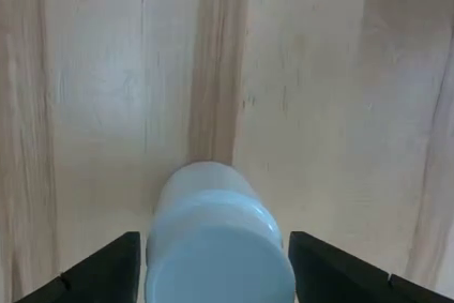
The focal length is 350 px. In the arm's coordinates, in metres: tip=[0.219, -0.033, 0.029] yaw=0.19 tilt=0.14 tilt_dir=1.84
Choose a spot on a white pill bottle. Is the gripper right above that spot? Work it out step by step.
White pill bottle: at (217, 267)
Spot straight below the gripper: (223, 252)
Gap right in the picture ~ -0.004 m
Gap up in the picture ~ 0.007 m (measured in the arm's xy plane; from this camera angle, the point appears below the landing spot)
Picture right, in the arm's axes = (cos(yaw), sin(yaw)) = (cos(0.19), sin(0.19)) = (0.982, 0.189)
Picture up, in the arm's axes = (-sin(yaw), cos(yaw)) = (-0.189, 0.982)
Move = gap right * picture right + gap up * picture up = -0.004 * (0.982, 0.189) + 0.007 * (-0.189, 0.982) = (-0.005, 0.006) m
Target = tip + move = (0.219, -0.033) + (-0.005, 0.006) = (0.214, -0.027) m
Length of the move = sqrt((-0.005)**2 + 0.006**2) = 0.008 m
Lined up (within 0.02 m)? 0.008 < 0.02, so yes
